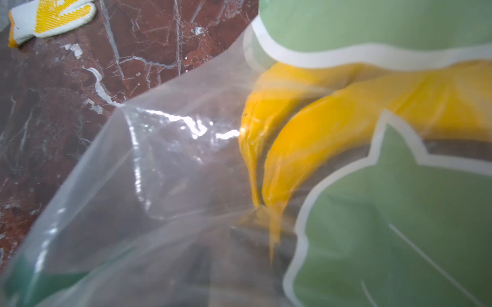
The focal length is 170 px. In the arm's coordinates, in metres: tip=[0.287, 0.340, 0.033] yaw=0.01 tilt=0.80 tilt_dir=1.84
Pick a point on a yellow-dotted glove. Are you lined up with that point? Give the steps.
Yellow-dotted glove: at (41, 18)
Spot straight below the gripper: (251, 245)
Gap right in the image ~ -0.320 m
Gap up in the image ~ 0.283 m
Image right, in the arm's axes = (cos(yaw), sin(yaw)) = (cos(0.01), sin(0.01)) = (1.000, 0.010)
Image up, in the arm's axes = (-sin(yaw), cos(yaw)) = (-0.010, 1.000)
Move = gap right * image right + gap up * image up = -0.320 * (1.000, 0.010) + 0.283 * (-0.010, 1.000) = (-0.323, 0.280) m
Goal = tip + move = (0.287, 0.340) + (-0.323, 0.280) = (-0.036, 0.620) m
Length of the move = sqrt((-0.323)**2 + 0.280**2) = 0.427 m
Lined up (within 0.02 m)? 0.427 >= 0.02, so no
